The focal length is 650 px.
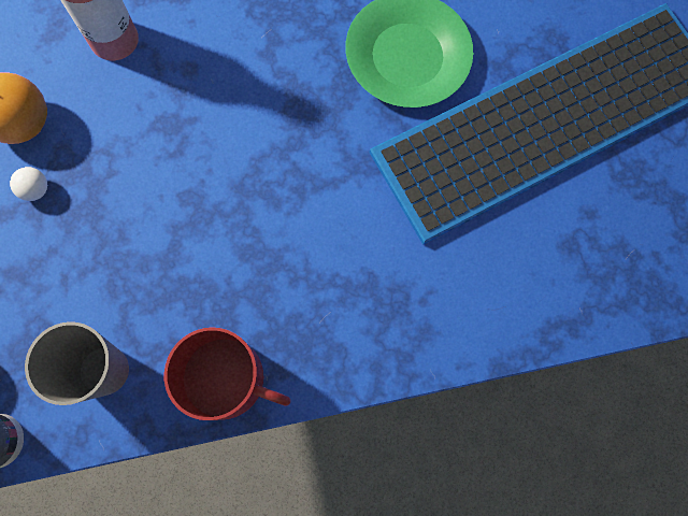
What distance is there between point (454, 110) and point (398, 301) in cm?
24.3

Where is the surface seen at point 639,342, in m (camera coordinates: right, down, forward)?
(0.336, 0.096, 0.743)

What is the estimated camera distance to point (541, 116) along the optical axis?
2.579ft

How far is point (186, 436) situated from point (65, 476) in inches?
34.23

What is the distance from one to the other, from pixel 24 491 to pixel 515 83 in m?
1.289

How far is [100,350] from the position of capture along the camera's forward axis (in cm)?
71.6

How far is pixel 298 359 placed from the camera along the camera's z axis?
72.5 centimetres

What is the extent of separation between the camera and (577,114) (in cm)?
78.8

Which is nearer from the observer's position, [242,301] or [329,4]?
[242,301]

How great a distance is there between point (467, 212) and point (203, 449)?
93.5cm

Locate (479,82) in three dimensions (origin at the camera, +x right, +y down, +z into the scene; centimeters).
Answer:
(16.9, -21.9, 81.3)

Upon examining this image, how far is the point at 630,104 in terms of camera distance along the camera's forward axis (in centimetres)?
79.4

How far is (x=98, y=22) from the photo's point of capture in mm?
726

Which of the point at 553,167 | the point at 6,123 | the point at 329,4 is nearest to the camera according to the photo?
the point at 6,123

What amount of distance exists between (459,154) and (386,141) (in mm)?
88

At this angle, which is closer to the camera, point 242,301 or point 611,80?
point 242,301

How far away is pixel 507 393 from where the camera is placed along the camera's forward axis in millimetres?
1478

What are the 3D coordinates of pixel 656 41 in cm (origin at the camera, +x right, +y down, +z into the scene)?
(39.2, -27.2, 81.9)

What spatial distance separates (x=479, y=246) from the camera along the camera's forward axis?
76.3cm

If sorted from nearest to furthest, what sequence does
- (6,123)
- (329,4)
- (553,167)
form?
(6,123)
(553,167)
(329,4)

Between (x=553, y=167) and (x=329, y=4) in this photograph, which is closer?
(x=553, y=167)

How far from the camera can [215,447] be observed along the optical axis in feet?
4.687

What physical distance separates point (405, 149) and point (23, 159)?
45.1cm
